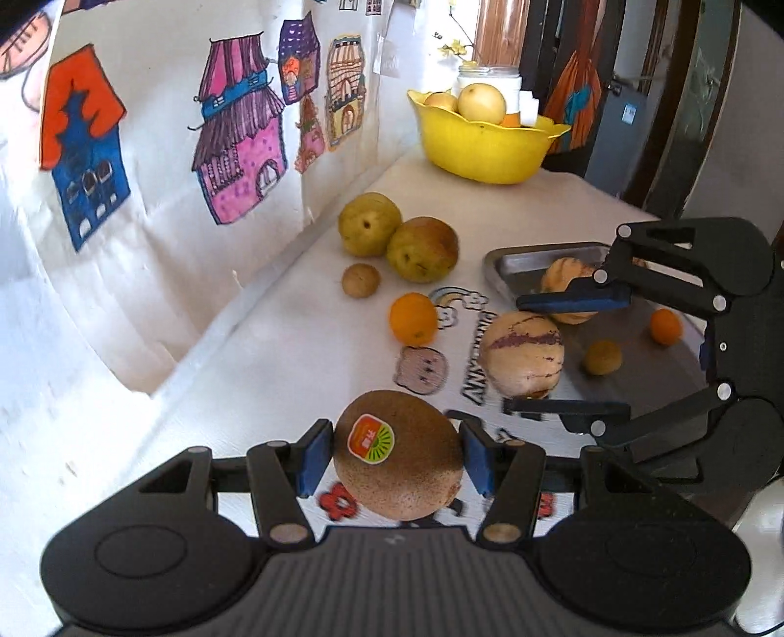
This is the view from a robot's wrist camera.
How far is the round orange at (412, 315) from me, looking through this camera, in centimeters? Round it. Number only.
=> 23
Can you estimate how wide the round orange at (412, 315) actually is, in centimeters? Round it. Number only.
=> 3
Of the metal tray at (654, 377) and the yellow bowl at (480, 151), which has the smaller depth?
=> metal tray
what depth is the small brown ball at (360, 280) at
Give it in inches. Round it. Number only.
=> 10
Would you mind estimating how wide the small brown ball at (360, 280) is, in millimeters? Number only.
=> 28
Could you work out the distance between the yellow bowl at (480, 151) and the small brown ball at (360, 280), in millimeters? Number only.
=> 254
